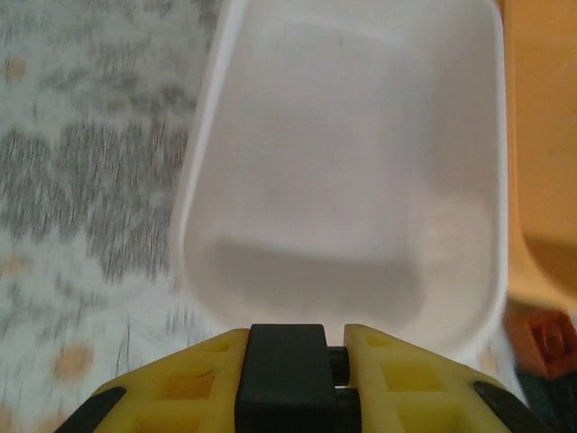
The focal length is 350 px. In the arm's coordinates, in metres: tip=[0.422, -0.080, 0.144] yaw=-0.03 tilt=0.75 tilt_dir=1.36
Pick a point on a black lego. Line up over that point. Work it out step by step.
Black lego: pixel (285, 361)
Spot straight below the gripper: (298, 345)
Offset right in the picture ≈ -0.006 m
Offset up in the picture ≈ -0.001 m
Picture right, in the arm's axes = (cos(yaw), sin(yaw)) = (cos(-0.03), sin(-0.03)) = (1.000, -0.030)
Picture up, in the arm's axes = (-sin(yaw), cos(yaw)) = (0.030, 1.000)
Move = offset right × picture right + offset up × picture up = -0.006 × (1.000, -0.030) + (-0.001) × (0.030, 1.000) = (-0.006, -0.001) m
Target = tip + move = (0.422, -0.080) + (-0.006, -0.001) = (0.416, -0.081) m
Length of the move = √((-0.006)² + (-0.001)²) = 0.006 m
Lined up before moving (within 0.02 m)? 0.006 < 0.02, so yes
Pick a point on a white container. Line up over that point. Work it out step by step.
White container: pixel (352, 162)
Spot straight below the gripper: (298, 345)
Offset right in the picture ≈ 0.060 m
Offset up in the picture ≈ 0.112 m
Picture right, in the arm's axes = (cos(yaw), sin(yaw)) = (cos(-0.03), sin(-0.03)) = (1.000, -0.030)
Picture up, in the arm's axes = (-sin(yaw), cos(yaw)) = (0.030, 1.000)
Move = offset right × picture right + offset up × picture up = 0.060 × (1.000, -0.030) + 0.112 × (0.030, 1.000) = (0.063, 0.110) m
Target = tip + move = (0.422, -0.080) + (0.063, 0.110) = (0.485, 0.030) m
Length of the move = √(0.063² + 0.110²) = 0.127 m
Lined up before moving (within 0.02 m)? 0.127 ≥ 0.02, so no
